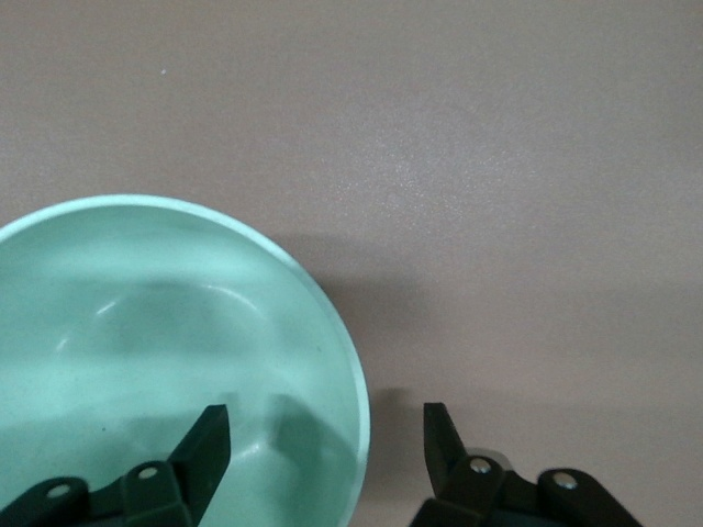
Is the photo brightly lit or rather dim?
Rather dim, with soft shadows.
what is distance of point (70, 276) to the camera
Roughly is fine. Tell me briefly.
Roughly 139mm from the viewpoint.
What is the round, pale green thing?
A bowl.
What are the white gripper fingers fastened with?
The fingers are black; they have metal screws.
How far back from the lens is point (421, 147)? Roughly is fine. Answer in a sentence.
That's 162mm.
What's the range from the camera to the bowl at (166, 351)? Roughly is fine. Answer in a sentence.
It's roughly 157mm from the lens.
